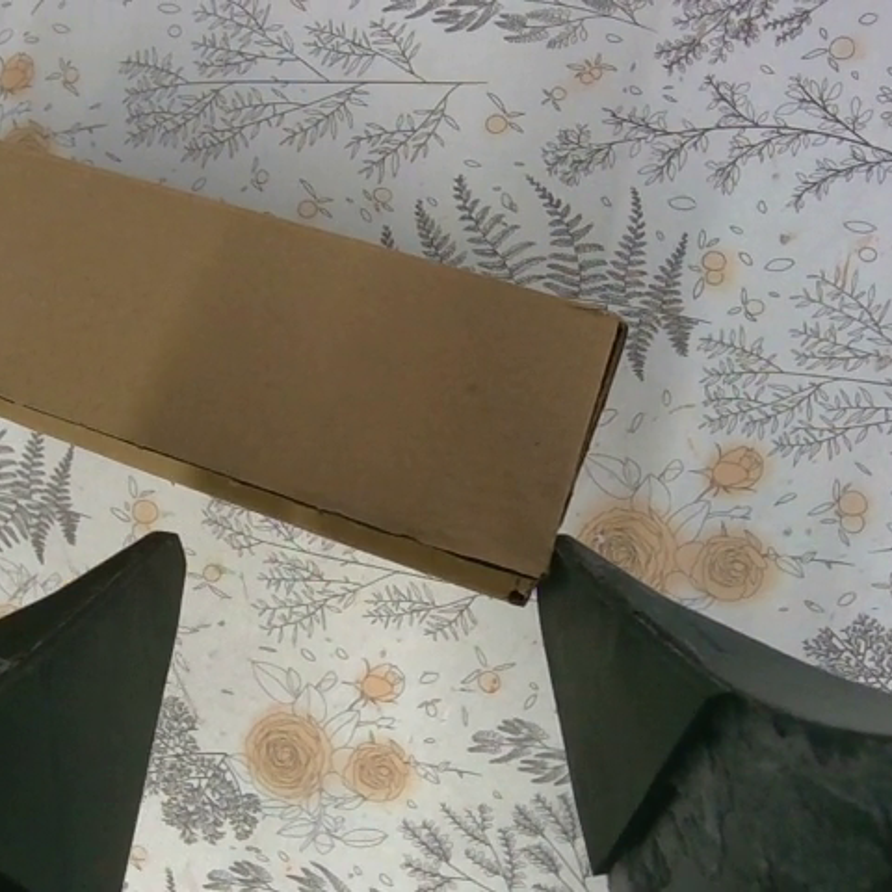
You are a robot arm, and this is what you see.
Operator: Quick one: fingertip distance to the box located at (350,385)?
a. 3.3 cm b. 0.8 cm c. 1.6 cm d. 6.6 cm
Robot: a.
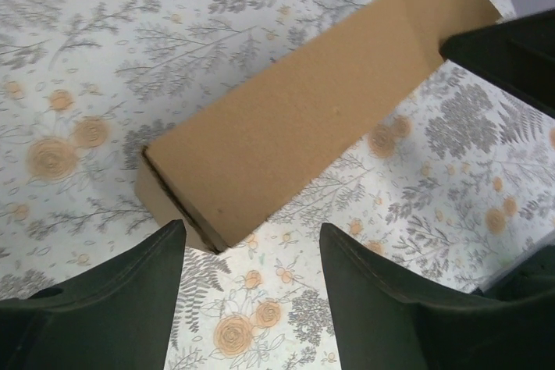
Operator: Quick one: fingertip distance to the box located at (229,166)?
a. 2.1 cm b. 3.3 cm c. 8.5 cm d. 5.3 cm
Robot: b.
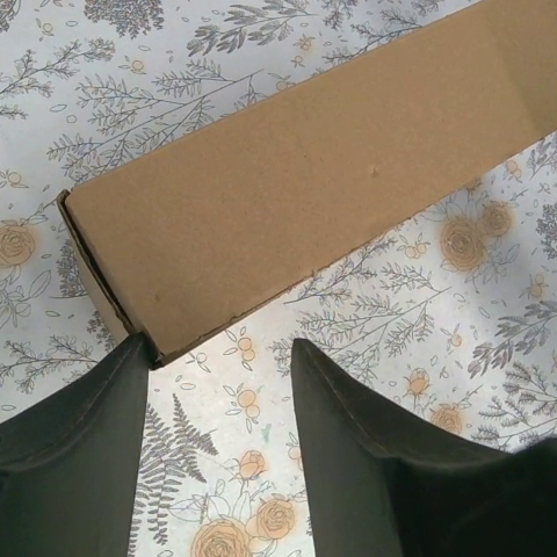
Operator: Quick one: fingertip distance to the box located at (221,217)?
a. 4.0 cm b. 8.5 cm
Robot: a.
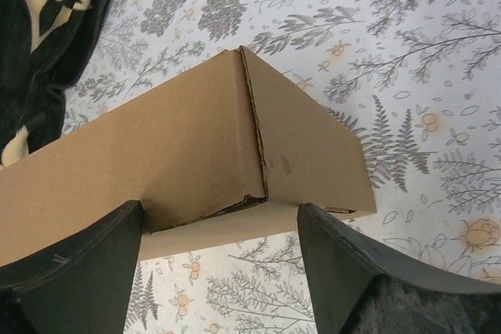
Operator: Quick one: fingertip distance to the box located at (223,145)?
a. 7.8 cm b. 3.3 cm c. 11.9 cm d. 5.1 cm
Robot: b.
